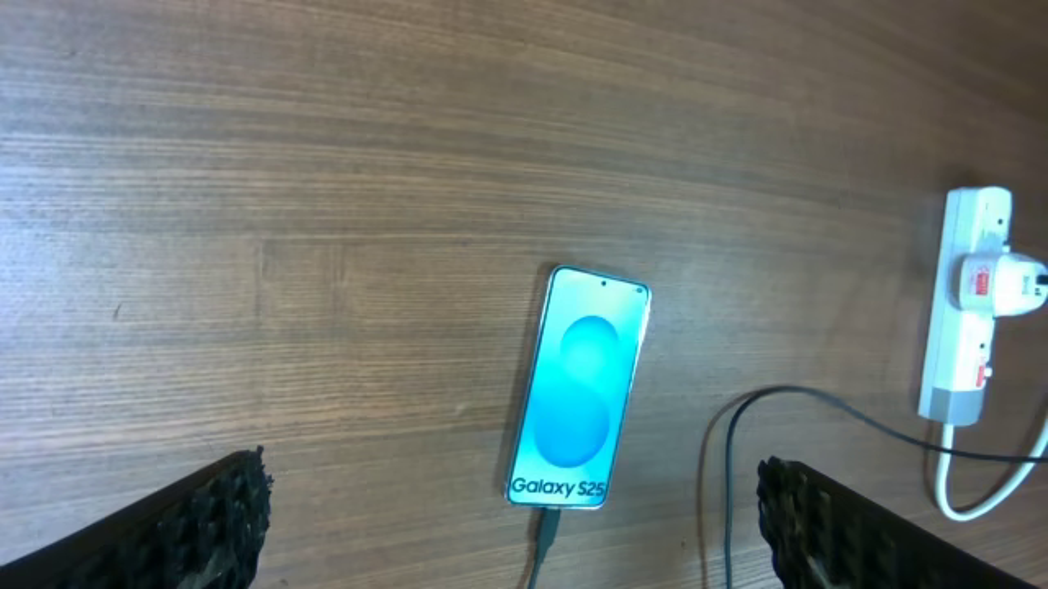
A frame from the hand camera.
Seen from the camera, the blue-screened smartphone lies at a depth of 32.4 cm.
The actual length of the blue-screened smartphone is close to 14.4 cm.
